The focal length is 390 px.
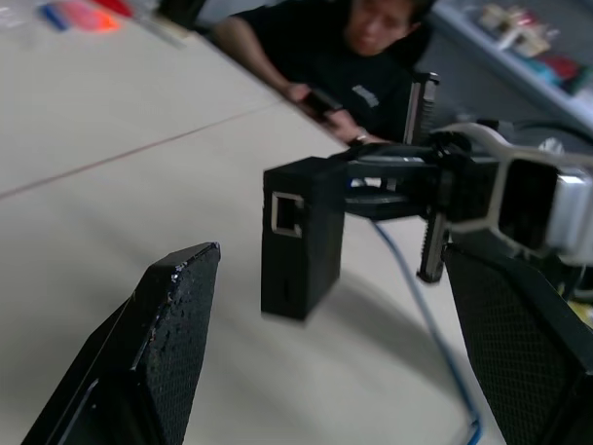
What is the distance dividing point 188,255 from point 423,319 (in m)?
0.331

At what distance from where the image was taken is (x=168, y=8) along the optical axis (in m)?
0.625

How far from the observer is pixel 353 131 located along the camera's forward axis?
0.904 meters

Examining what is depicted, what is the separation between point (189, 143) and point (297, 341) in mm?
226

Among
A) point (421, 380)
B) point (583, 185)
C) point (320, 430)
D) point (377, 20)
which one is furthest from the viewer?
point (377, 20)

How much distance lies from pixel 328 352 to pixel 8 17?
0.406 metres

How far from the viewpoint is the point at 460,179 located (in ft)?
0.630

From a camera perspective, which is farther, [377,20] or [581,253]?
[377,20]

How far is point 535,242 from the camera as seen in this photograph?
169 millimetres

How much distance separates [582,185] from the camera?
0.151 metres

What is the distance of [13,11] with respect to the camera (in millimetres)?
358

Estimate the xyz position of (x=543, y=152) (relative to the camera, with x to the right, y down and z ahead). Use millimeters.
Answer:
(113, -32, 173)

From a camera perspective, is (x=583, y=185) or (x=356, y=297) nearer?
(x=583, y=185)

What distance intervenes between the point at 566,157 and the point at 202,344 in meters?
0.168

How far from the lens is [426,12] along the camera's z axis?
0.962 metres

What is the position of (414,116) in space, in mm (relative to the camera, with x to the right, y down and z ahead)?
(66, -59, 215)

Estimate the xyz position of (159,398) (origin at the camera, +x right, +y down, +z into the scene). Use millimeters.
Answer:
(-23, 29, 62)

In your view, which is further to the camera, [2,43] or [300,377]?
[2,43]

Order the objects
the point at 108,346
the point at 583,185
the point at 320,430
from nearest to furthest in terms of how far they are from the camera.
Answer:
the point at 108,346 < the point at 583,185 < the point at 320,430

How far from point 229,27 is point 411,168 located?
3.195 feet

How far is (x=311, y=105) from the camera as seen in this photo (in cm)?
86.8

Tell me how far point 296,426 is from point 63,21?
18.38 inches

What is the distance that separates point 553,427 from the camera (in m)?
0.060
